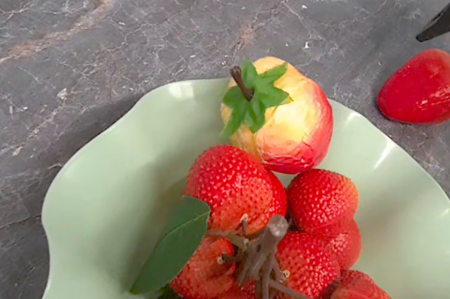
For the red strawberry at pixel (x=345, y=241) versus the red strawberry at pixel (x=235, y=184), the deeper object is the red strawberry at pixel (x=345, y=241).
